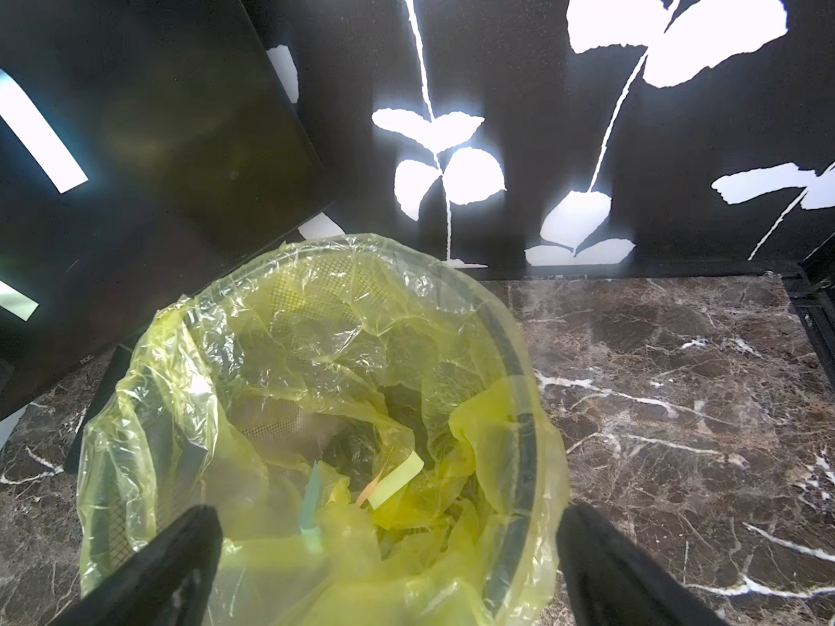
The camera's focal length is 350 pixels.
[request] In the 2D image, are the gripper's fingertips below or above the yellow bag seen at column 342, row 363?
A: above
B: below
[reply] B
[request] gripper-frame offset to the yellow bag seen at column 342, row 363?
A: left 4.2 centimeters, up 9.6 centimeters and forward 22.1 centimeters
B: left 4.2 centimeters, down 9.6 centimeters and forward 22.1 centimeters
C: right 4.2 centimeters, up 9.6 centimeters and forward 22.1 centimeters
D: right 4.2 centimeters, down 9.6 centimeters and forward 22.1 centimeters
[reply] B
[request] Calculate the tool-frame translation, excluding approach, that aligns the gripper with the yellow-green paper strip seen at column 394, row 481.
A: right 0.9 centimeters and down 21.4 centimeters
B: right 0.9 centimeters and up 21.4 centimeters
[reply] A
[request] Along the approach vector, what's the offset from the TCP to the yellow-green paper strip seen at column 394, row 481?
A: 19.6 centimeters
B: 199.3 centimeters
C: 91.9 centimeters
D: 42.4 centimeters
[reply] A
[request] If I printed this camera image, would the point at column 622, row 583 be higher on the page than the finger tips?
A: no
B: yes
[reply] A
